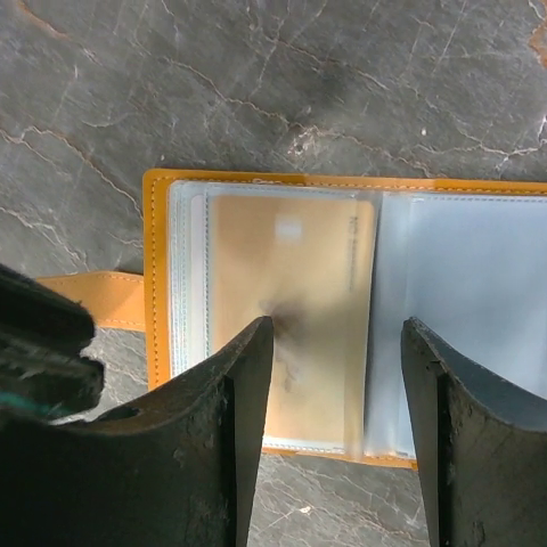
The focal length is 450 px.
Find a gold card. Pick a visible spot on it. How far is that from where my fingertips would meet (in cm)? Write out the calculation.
Where the fingertips would meet: at (335, 328), depth ≈ 14.9 cm
Gold card: at (292, 256), depth ≈ 15.5 cm
Ahead = object depth − fingertip depth = 15.5 − 14.9 = 0.6 cm
Right of the fingertips ≈ -1.5 cm
Down from the fingertips ≈ -2.4 cm
Distance = √(ahead² + right² + down²) = √(0.6² + (-1.5)² + (-2.4)²) = 2.9 cm
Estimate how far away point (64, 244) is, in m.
0.169
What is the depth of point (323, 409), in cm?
16.3
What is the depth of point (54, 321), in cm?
9.4
